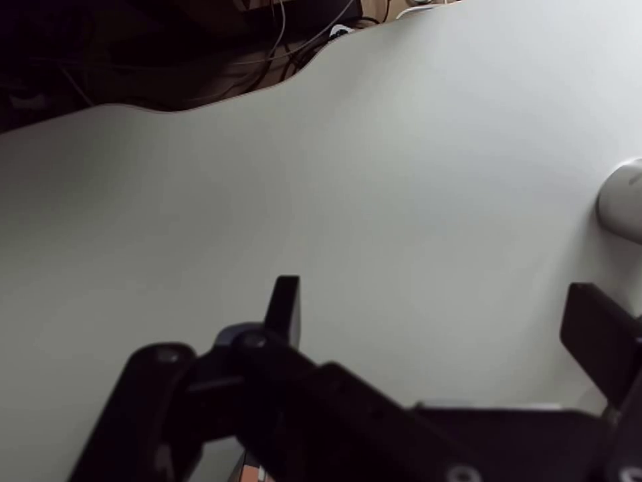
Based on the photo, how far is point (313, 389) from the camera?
91 mm

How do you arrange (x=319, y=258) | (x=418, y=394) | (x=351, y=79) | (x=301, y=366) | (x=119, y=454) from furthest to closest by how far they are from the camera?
(x=418, y=394)
(x=319, y=258)
(x=351, y=79)
(x=301, y=366)
(x=119, y=454)

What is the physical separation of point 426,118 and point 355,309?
0.788 feet

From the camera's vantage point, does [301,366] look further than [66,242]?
No

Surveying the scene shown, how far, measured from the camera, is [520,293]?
1.986ft

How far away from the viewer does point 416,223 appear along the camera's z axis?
1.892ft

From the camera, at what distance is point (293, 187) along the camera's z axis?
1.846 feet

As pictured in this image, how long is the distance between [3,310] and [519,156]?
2.058ft

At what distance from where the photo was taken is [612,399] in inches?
5.15

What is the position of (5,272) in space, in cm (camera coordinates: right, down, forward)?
(-36.0, 3.6, 57.7)

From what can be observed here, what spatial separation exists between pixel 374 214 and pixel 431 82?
15.9cm

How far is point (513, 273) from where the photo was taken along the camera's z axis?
0.598 m

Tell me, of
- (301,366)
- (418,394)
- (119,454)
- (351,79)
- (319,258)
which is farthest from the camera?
(418,394)

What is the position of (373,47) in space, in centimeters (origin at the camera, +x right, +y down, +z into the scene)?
(5.7, -20.9, 53.0)

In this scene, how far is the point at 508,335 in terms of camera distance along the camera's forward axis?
618 mm

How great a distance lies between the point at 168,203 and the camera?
0.563 meters

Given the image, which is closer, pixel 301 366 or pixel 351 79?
pixel 301 366

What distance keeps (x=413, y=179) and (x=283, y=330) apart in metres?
0.464

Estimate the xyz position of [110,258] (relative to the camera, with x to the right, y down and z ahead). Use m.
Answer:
(-0.242, 0.021, 0.577)

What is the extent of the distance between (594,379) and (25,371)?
2.135 feet

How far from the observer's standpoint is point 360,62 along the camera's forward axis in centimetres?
53.3

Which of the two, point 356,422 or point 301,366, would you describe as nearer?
point 356,422

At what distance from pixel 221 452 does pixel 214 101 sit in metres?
0.438
